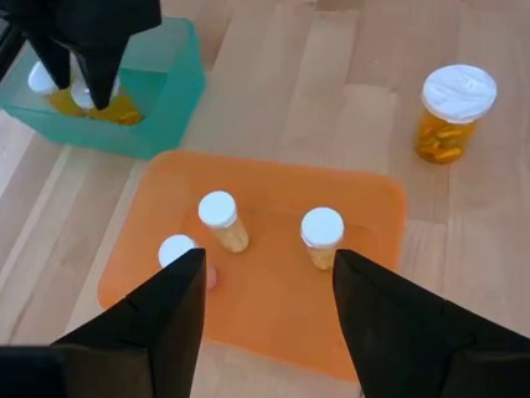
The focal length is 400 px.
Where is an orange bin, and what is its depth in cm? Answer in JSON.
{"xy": [265, 194], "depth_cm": 32.2}
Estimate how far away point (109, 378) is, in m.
0.048
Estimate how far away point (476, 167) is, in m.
0.319
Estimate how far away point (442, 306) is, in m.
0.073
